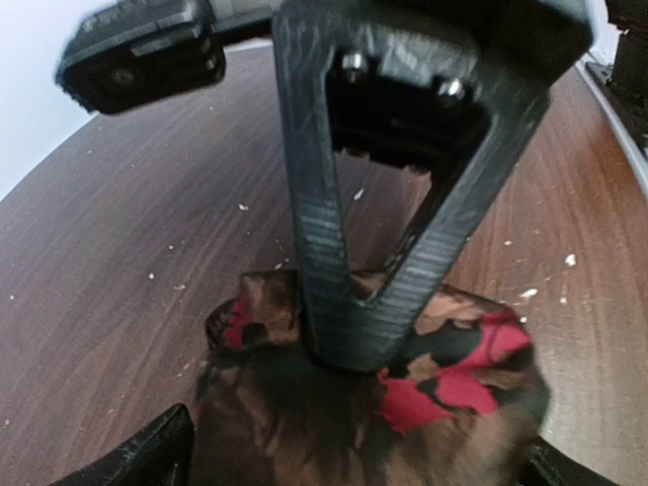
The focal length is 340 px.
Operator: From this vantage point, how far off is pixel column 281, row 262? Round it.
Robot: It's roughly 16 centimetres from the lens.
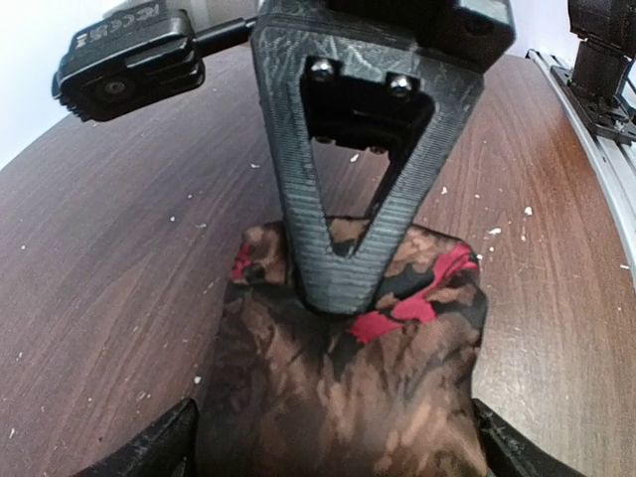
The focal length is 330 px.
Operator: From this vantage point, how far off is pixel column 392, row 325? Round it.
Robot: It's roughly 8 centimetres from the lens.
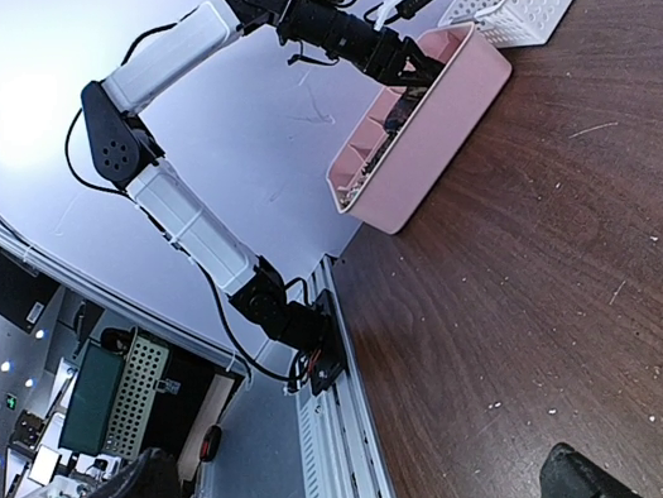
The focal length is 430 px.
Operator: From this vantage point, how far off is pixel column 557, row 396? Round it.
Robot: It's roughly 24 centimetres from the lens.
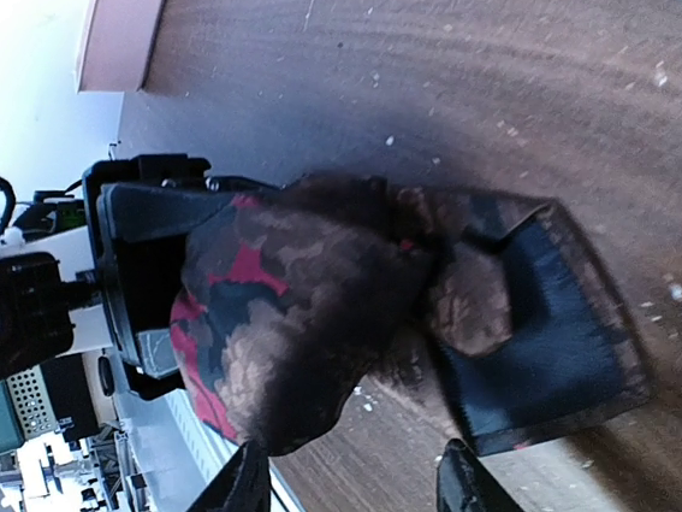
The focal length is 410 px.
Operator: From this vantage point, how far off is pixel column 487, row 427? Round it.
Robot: It's roughly 11 centimetres from the lens.
